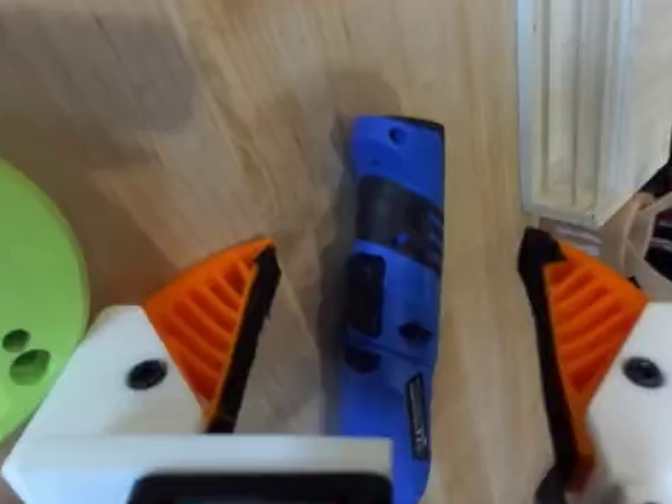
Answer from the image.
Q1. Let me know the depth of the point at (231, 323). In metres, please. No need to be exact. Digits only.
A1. 0.14

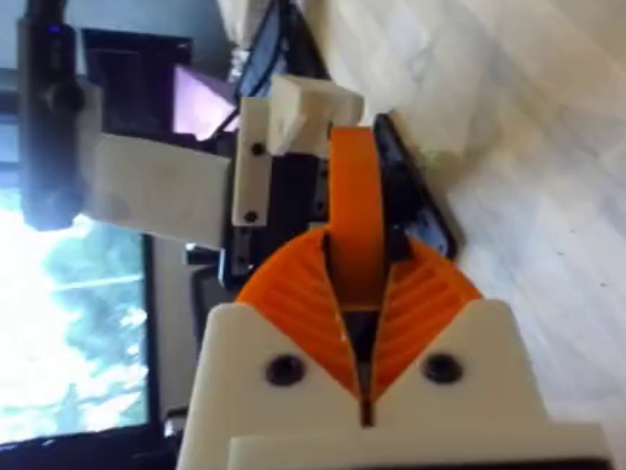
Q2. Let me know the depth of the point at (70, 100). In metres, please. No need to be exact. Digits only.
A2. 0.34

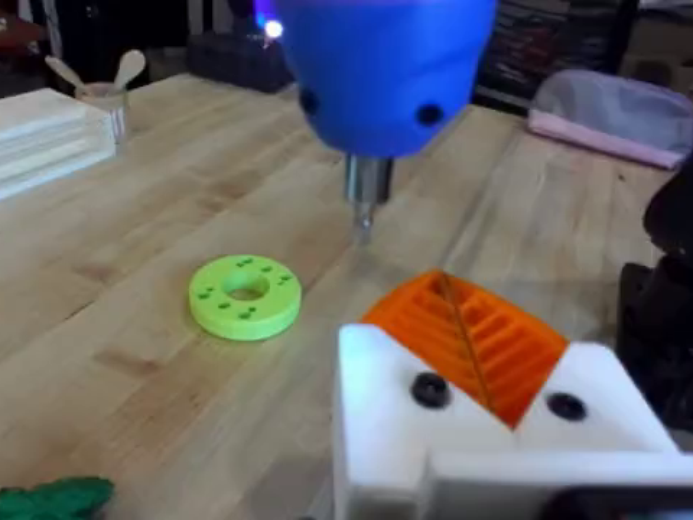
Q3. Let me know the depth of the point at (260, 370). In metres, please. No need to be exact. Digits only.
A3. 0.38

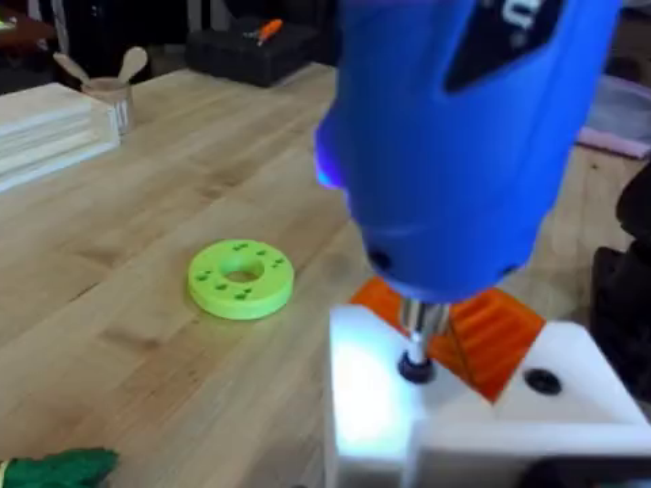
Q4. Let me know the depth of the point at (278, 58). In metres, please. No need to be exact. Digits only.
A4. 0.85

